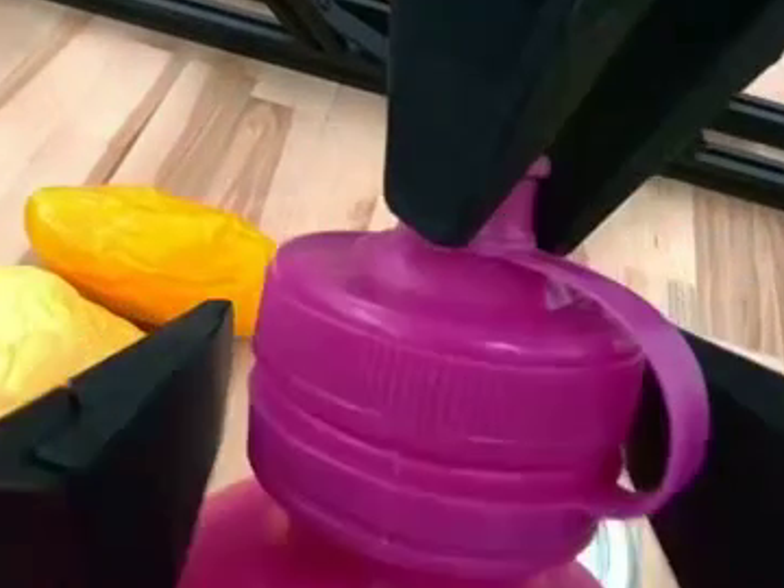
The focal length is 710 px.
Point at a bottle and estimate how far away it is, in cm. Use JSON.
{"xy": [456, 358], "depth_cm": 6.4}
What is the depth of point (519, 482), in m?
0.07
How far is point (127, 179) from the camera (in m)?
0.37
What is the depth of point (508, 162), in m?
0.07
